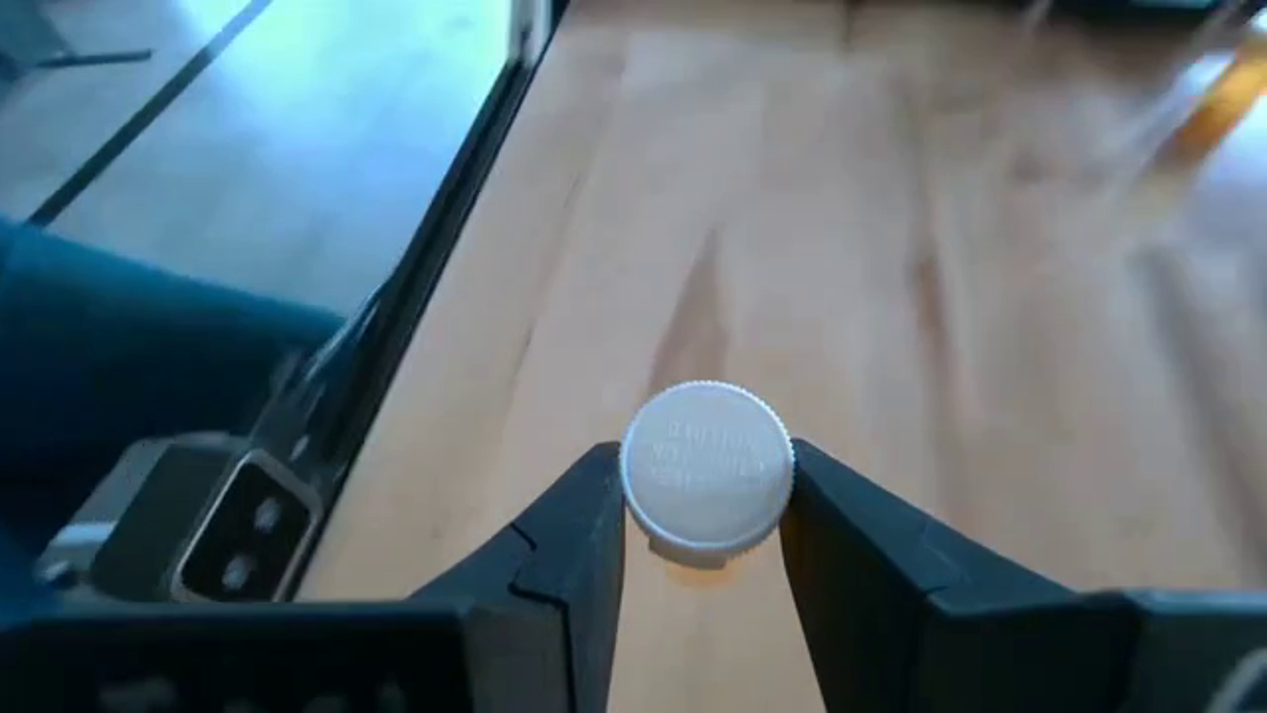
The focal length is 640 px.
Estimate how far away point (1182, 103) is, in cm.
36.1
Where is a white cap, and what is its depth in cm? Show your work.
Pixel: (705, 446)
Edges: (661, 393), (754, 545)
Span in the image = sqrt((754 - 661)**2 + (545 - 393)**2) = 178 px
Real span ~ 2.7 cm
Distance = focal length * real span / span in the image = 640 * 2.7 / 178 = 9.7 cm
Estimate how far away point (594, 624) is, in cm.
7.2
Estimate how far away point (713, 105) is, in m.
0.368
